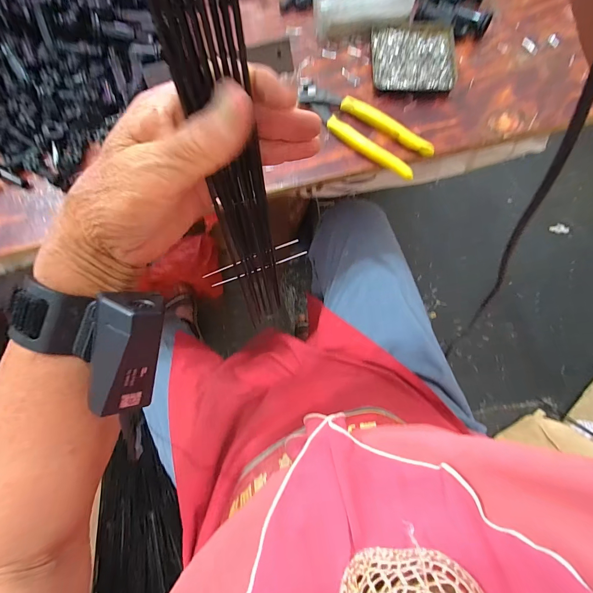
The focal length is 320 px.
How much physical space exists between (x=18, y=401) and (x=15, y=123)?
0.354 metres

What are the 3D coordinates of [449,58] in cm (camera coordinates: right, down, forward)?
(18.0, -28.0, 37.3)

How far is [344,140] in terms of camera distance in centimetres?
35.8

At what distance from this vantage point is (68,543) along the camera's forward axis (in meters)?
0.203

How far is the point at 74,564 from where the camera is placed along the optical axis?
203 millimetres

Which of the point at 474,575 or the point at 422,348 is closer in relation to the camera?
the point at 474,575

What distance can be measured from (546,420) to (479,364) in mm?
216

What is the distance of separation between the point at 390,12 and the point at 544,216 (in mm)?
954

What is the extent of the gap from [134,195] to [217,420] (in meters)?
0.366

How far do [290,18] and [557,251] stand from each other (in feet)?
3.506

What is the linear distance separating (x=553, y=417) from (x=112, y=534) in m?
1.249

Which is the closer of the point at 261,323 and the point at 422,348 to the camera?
the point at 422,348

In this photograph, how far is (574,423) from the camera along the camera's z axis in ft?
2.763

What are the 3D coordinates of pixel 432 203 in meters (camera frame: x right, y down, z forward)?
(0.445, -0.305, 1.036)

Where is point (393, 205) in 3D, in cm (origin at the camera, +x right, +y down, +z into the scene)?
(33.0, -31.0, 107.3)

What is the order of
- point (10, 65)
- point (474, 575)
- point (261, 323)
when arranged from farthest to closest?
point (261, 323), point (10, 65), point (474, 575)

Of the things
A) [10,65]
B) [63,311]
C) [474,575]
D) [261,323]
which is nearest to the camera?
[474,575]

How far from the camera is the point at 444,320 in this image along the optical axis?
1008 mm

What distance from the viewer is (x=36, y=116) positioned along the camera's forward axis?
0.360 metres

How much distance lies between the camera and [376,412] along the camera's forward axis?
33.6cm

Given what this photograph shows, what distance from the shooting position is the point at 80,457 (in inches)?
7.52

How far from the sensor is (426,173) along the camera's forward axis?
1.410 ft

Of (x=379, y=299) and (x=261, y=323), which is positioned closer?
(x=379, y=299)
